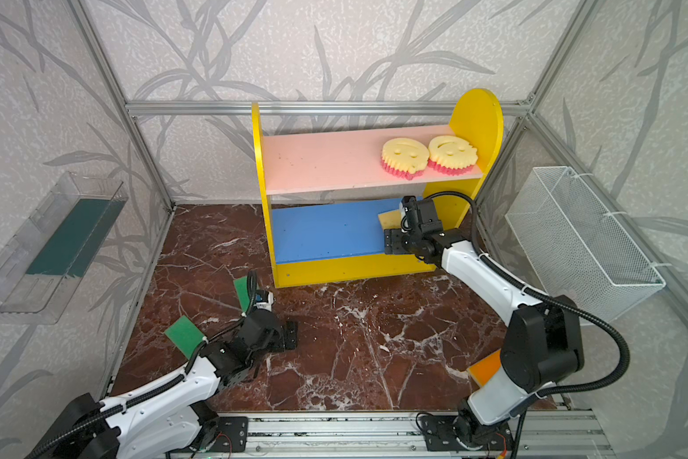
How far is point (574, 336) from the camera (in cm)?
47.0
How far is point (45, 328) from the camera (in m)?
0.709
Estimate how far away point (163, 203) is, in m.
1.233
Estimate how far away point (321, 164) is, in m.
0.749
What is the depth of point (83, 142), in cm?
82.5
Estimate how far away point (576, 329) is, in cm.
46.9
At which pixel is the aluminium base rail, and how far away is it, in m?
(387, 446), 0.740 m
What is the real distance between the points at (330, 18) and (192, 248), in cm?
79.7
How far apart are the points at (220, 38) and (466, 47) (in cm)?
65.1
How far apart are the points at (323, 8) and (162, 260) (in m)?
0.873
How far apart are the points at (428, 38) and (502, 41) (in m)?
0.197
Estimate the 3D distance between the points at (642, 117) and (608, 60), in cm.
17.4
